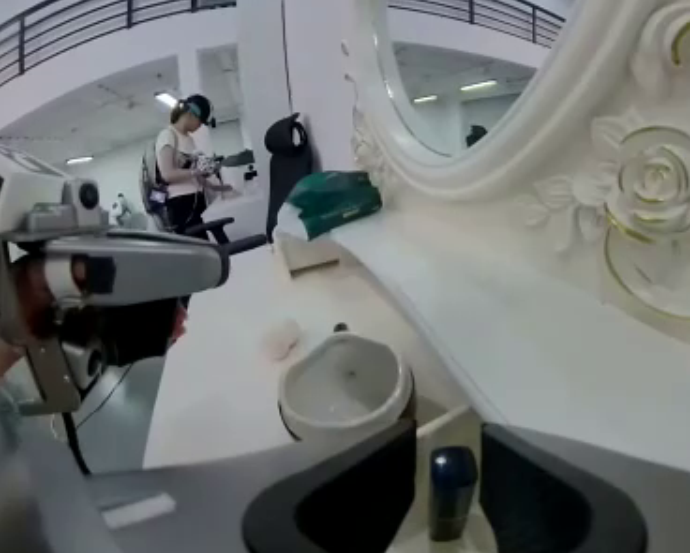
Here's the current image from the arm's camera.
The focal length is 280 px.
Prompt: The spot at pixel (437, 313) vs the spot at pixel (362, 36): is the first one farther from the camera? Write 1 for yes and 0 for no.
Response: 0

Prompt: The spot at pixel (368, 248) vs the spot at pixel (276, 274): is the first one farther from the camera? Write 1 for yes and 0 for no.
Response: 0

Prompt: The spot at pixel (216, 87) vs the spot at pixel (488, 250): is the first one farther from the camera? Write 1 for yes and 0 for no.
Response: 1

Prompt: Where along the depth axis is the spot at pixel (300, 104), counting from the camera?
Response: Roughly 1244 mm

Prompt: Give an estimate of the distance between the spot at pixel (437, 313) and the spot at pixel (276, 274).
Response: Roughly 434 mm

